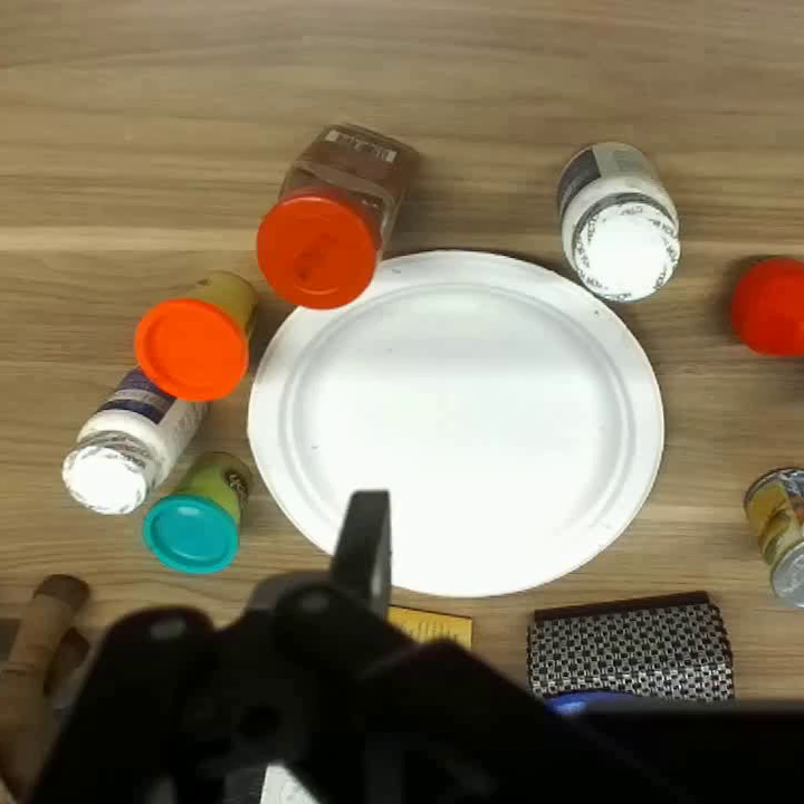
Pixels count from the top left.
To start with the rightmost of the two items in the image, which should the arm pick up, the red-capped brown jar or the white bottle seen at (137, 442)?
the red-capped brown jar
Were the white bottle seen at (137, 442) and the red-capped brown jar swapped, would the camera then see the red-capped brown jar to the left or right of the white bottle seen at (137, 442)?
left
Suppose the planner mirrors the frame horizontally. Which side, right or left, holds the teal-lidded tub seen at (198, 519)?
right
